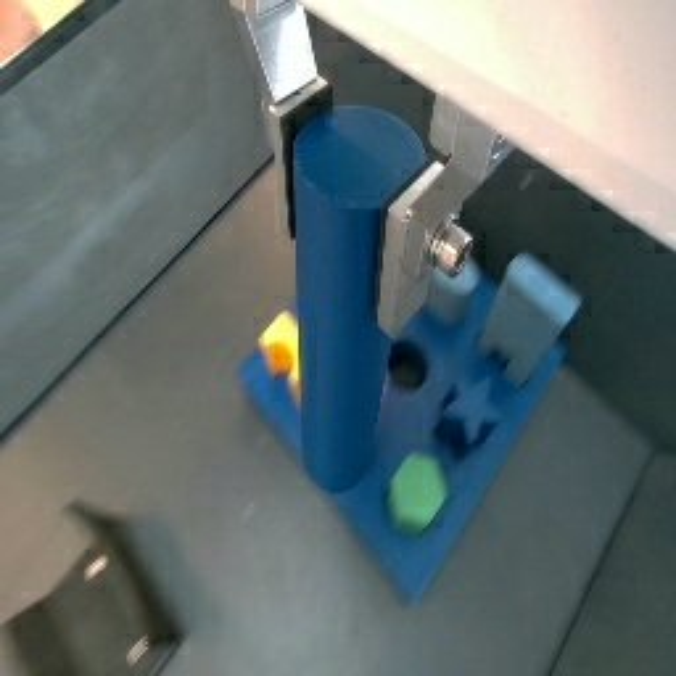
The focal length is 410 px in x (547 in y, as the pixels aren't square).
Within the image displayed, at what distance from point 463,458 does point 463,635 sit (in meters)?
0.122

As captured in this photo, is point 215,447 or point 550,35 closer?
point 550,35

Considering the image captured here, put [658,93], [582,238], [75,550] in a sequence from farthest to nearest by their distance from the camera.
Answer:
[75,550]
[582,238]
[658,93]

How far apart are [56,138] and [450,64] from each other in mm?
517

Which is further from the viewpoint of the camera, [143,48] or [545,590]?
[143,48]

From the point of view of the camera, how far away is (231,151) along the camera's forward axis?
1.771ft

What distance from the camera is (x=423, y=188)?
0.107m

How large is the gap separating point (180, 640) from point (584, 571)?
37.7 cm

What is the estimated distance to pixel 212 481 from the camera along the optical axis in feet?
1.409

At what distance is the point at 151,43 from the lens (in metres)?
0.487

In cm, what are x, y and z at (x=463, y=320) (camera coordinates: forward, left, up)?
(41.3, -13.3, 1.3)

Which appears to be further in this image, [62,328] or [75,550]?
[62,328]

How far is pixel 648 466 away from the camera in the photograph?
0.397 m

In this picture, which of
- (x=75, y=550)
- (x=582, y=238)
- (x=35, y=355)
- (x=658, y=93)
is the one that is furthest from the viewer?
(x=35, y=355)

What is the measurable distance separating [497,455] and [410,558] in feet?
0.342

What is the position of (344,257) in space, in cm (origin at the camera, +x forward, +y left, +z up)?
(12.3, -0.4, 1.8)

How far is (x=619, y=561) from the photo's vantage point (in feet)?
1.202

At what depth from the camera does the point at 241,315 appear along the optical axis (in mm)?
491

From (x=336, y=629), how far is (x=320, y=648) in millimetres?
18

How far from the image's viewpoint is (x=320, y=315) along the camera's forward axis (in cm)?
14.2

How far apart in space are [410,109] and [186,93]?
27.7 centimetres

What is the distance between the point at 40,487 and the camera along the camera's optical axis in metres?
0.440

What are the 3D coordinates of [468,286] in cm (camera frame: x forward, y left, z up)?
(36.9, -12.4, 3.5)
